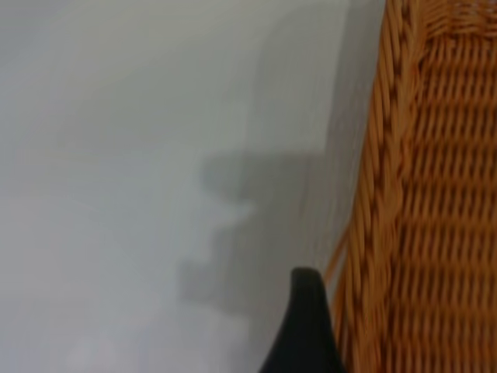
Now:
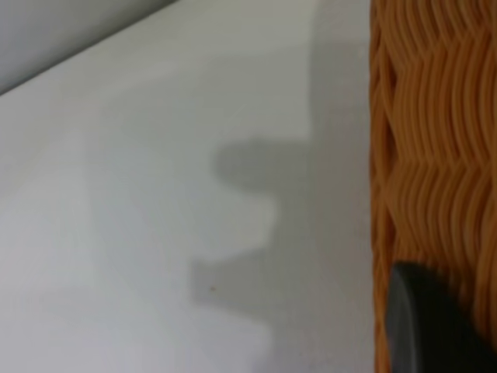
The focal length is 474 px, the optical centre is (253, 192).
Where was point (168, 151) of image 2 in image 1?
[112, 71]
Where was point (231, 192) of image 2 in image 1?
[170, 111]
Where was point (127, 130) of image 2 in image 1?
[74, 52]
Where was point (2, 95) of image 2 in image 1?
out of view
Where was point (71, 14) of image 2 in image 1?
out of view
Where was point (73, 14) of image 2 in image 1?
out of view
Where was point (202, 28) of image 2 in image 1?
out of view
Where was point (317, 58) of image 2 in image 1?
out of view
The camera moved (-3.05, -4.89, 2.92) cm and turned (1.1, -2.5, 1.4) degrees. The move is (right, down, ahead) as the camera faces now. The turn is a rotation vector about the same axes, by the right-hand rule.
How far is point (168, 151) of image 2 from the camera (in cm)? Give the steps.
Match in image 1: (112, 71)
Lens distortion: small
Corrected for the turn = (112, 71) rotated by (-1.1, 2.5, -1.4) degrees = (132, 85)
Parallax in y = 85 − 151 = -66 px
Pixels from centre = 85 − 192 = -107 px
Depth = (focal length × move down − pixels from centre × move ahead) / parallax = (474 × (-4.89) − (-107) × 2.92) / (-66) = (-2317.86 − (-312.44)) / (-66) = -2005.42 / (-66) = 30.4 cm
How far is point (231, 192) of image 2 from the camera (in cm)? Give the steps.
Match in image 1: (170, 111)
Lens distortion: small
Corrected for the turn = (170, 111) rotated by (-1.1, 2.5, -1.4) degrees = (190, 123)
Parallax in y = 123 − 192 = -69 px
Pixels from centre = 123 − 192 = -69 px
Depth = (focal length × move down − pixels from centre × move ahead) / parallax = (474 × (-4.89) − (-69) × 2.92) / (-69) = (-2317.86 − (-201.48)) / (-69) = -2116.38 / (-69) = 30.7 cm
